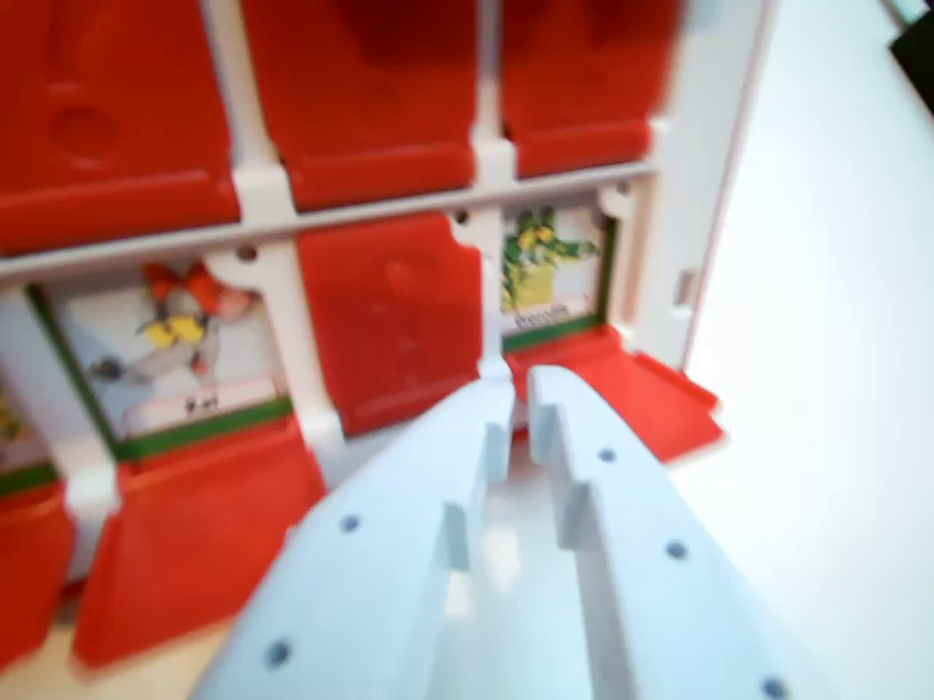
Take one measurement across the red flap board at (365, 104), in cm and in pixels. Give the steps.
True span ≈ 2.6 cm
Endpoints: (263, 104), (473, 104)
Span in the image = 473 - 263 = 210 px
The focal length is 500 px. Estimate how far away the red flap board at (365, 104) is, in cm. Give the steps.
Depth = focal length × true span / span in the image = 500 × 2.6 / 210 = 6.2 cm
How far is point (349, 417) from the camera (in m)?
0.08
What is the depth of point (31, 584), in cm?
5.9
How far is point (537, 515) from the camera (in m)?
0.11
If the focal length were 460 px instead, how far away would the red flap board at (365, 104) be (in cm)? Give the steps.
Depth = focal length × true span / span in the image = 460 × 2.6 / 210 = 5.7 cm
